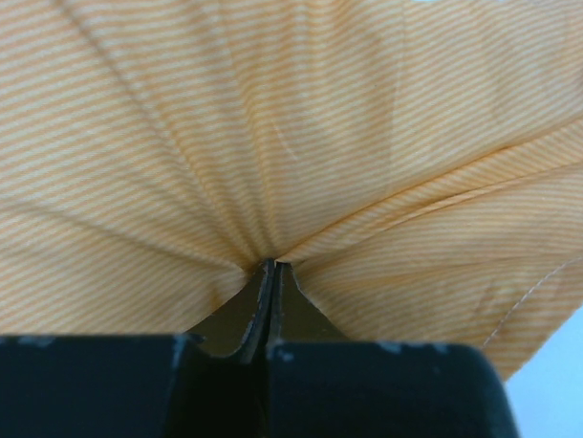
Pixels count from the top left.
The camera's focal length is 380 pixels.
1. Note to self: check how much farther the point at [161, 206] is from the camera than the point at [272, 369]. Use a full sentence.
With the point at [272, 369] set to zero depth, the point at [161, 206] sits at 12.7cm.
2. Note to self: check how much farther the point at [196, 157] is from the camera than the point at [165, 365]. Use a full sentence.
With the point at [165, 365] set to zero depth, the point at [196, 157] sits at 13.0cm.
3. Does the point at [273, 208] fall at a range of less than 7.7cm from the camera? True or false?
False.
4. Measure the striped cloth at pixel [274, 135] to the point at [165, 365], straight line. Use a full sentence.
Taking depth into account, the striped cloth at pixel [274, 135] and the point at [165, 365] are 14.2cm apart.
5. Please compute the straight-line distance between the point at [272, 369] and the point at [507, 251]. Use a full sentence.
The 3D distance between the point at [272, 369] and the point at [507, 251] comes to 18.6cm.
